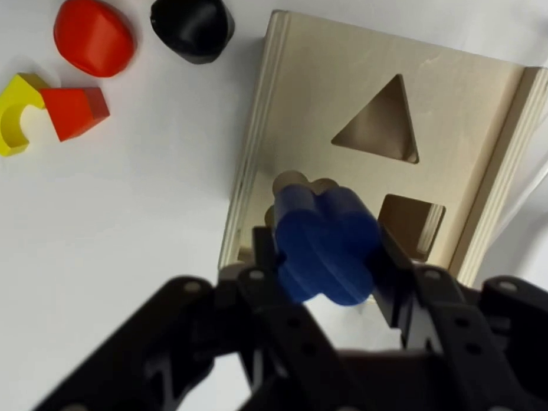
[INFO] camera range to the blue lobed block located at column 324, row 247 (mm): 156
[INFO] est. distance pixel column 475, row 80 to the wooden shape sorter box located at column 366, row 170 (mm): 69
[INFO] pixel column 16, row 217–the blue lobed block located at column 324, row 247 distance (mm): 321
